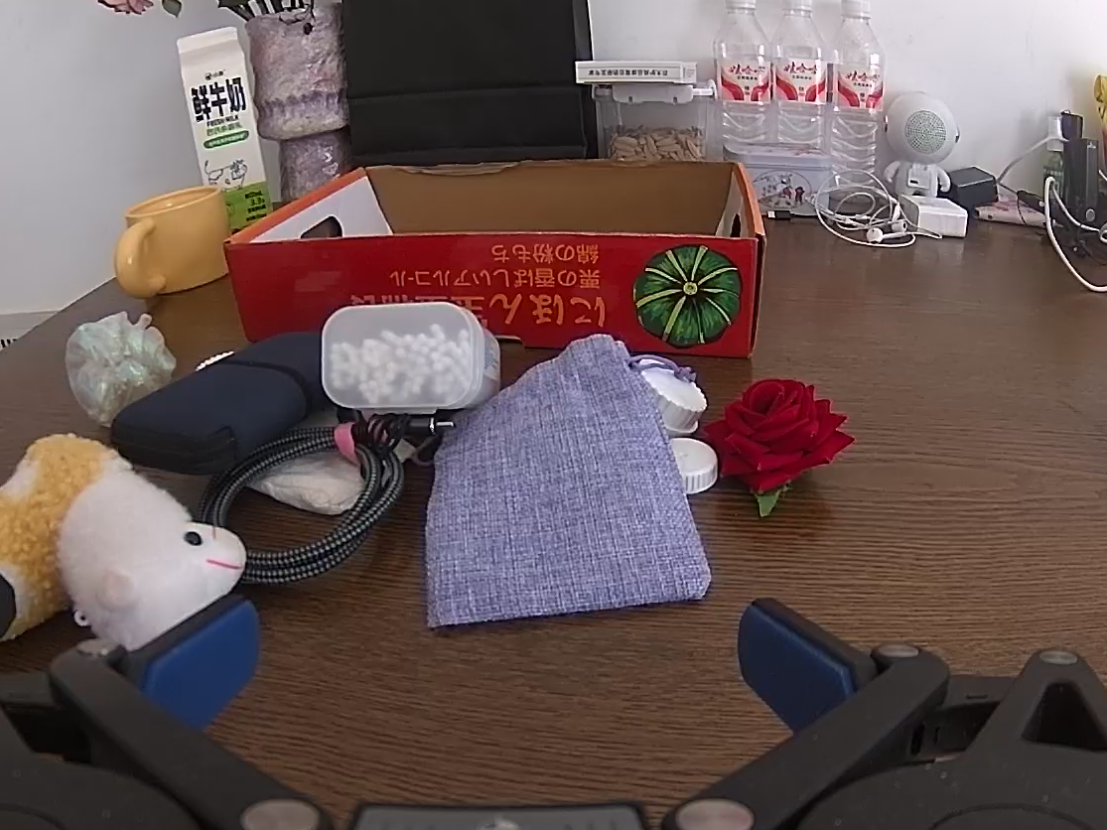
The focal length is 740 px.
- I'm curious how wide the lavender woven cloth bag is. No need to be exact. Spell it out.
- ninety-four millimetres
- What's the distance to the lavender woven cloth bag from the camera position? No need to be exact. Spell it out.
- two hundred sixty-nine millimetres
- Would you say the translucent white plastic bottle at <799, 46> or the red fabric rose at <777, 431> is farther from the camera?
- the translucent white plastic bottle
